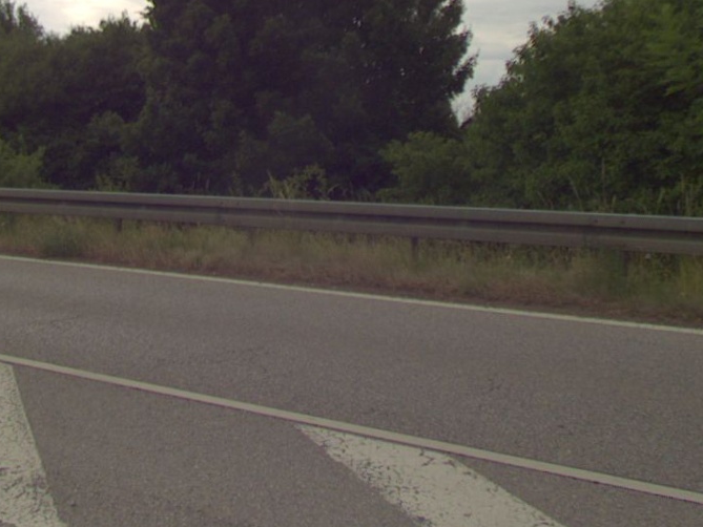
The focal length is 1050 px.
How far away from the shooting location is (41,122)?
28.4 meters

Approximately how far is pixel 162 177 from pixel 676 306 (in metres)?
17.5

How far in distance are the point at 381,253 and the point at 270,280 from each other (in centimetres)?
114

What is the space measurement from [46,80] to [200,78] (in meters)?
6.09

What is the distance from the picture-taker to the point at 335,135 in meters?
23.9

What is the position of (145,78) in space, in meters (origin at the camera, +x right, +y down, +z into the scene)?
(-5.07, -4.40, 25.30)

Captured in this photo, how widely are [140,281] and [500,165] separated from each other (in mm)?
6373

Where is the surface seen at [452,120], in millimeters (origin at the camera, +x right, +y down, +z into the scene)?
(2373, -3376, 25910)

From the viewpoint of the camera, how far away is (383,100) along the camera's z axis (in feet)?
84.7

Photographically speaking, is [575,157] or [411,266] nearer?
[411,266]

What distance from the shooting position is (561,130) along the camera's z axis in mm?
14257

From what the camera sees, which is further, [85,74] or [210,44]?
[85,74]

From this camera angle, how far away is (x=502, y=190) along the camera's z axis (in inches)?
616

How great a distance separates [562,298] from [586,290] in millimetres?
240

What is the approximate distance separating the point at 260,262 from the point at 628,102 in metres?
5.78

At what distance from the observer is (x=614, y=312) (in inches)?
348

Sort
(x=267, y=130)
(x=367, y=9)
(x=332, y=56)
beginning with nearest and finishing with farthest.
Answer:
(x=332, y=56) → (x=367, y=9) → (x=267, y=130)

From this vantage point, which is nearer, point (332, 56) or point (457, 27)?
point (332, 56)

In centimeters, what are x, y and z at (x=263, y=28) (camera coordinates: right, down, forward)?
(-198, -518, 2355)

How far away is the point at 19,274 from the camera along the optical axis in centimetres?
1070

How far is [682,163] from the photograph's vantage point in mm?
13314

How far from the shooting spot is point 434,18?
23.9 metres

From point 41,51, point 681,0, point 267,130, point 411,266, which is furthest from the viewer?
point 41,51
